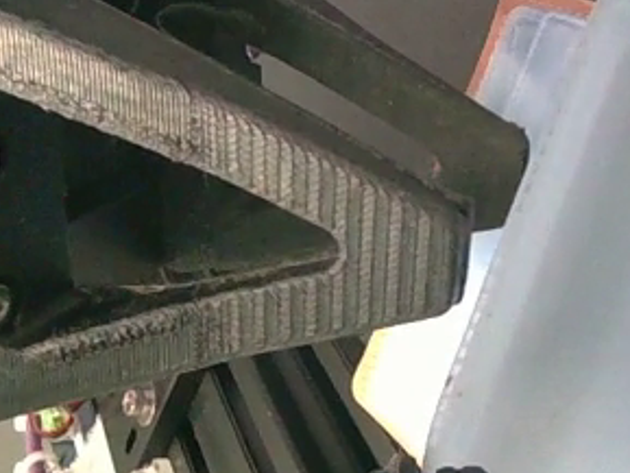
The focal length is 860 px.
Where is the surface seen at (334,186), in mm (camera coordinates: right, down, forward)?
(3, -6, 105)

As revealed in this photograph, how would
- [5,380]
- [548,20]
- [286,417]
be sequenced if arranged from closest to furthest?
[5,380], [548,20], [286,417]

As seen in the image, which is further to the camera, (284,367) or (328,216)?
(284,367)

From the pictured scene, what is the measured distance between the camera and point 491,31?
18.6cm

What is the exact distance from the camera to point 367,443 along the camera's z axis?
216 mm

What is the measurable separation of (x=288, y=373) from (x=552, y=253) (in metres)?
0.158

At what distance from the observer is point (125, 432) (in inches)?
12.31

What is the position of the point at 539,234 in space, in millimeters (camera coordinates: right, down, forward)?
(28, 0, 103)

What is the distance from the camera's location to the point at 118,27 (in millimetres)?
109

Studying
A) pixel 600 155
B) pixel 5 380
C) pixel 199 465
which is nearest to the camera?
pixel 600 155

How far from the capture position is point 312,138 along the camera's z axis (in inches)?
4.12

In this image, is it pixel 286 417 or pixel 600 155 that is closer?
pixel 600 155

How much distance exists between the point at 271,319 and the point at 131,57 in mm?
37

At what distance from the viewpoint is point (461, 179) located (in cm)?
13.9

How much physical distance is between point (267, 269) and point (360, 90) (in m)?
0.041

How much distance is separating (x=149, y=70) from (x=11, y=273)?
0.121ft

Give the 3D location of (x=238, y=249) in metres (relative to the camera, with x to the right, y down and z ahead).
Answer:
(-0.014, 0.002, 0.164)

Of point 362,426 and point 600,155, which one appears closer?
point 600,155

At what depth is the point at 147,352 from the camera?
4.65 inches

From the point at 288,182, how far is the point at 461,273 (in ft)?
0.080

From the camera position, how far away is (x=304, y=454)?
235 mm

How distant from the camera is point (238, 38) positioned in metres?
0.151

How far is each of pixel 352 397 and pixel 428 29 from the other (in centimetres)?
9.8
